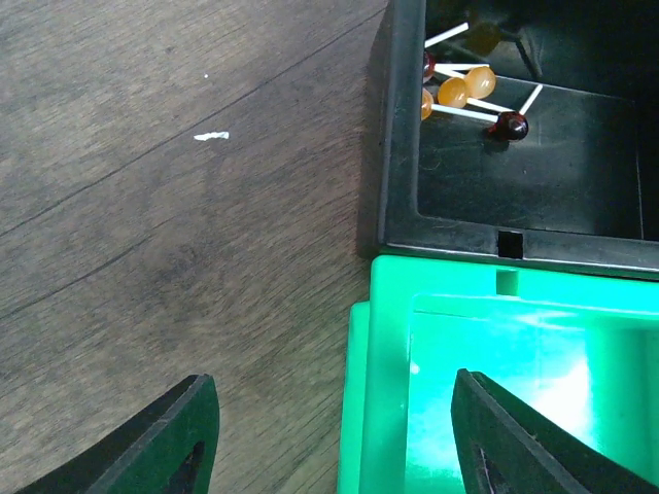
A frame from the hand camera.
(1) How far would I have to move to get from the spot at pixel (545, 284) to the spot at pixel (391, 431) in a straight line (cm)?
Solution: Around 5.5 cm
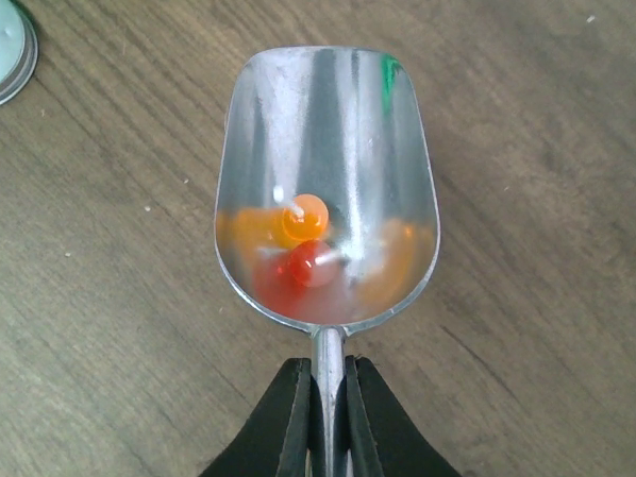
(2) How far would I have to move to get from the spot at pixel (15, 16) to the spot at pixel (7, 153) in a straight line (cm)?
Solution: Around 8.0 cm
